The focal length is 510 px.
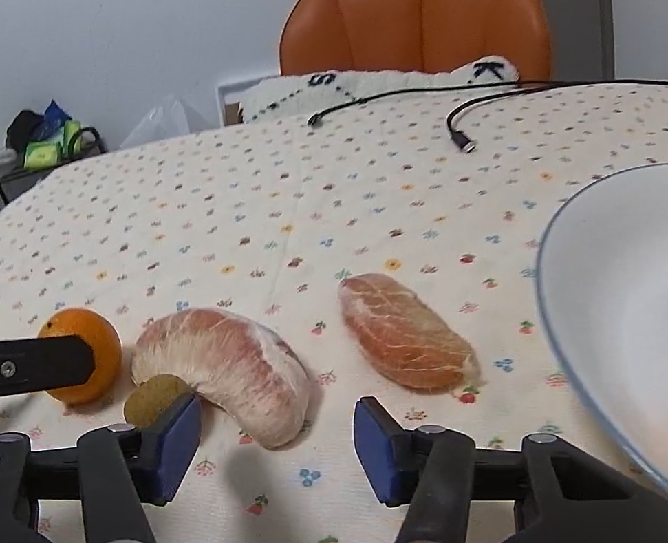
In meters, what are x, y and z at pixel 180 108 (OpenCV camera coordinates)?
(-0.473, -0.517, 1.514)

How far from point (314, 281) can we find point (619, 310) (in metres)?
0.14

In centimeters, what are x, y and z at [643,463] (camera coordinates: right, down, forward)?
(7.6, 4.5, 10.1)

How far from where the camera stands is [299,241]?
285 millimetres

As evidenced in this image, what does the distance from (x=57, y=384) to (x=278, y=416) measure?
3.08 inches

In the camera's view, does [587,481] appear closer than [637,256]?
Yes

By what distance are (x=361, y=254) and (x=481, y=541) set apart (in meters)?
0.16

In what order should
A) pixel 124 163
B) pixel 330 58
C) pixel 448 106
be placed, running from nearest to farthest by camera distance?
pixel 448 106 < pixel 124 163 < pixel 330 58

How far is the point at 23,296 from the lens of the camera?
29.1cm

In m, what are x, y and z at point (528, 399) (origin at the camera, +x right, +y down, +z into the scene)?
(0.070, 0.045, 0.170)

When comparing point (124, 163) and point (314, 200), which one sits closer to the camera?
point (314, 200)

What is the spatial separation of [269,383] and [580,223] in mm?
138

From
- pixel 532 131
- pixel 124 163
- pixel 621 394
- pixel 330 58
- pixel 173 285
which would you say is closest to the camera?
pixel 621 394

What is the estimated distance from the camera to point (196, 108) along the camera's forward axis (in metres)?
1.69

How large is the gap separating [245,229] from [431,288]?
128 millimetres

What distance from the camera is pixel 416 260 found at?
0.25 metres

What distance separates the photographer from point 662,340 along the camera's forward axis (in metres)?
0.17

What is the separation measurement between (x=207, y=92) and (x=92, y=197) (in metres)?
1.39

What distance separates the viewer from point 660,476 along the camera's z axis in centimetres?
9.7

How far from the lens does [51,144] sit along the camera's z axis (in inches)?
62.65

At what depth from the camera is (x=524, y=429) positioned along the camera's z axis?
16.0cm

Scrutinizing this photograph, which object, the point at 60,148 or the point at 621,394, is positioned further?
the point at 60,148

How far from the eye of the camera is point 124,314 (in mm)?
255
